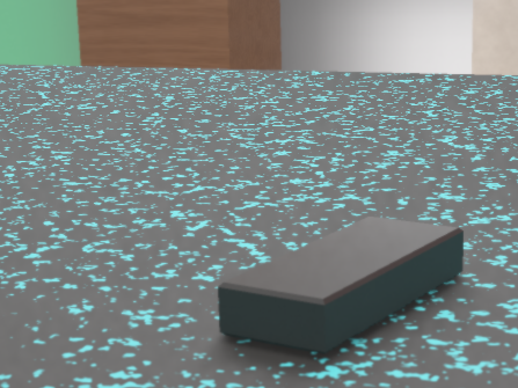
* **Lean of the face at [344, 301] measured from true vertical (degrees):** 1
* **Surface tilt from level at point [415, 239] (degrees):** 0
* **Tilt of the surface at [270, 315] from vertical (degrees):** 0
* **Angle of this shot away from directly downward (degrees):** 77
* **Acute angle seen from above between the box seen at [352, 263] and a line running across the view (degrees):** 57
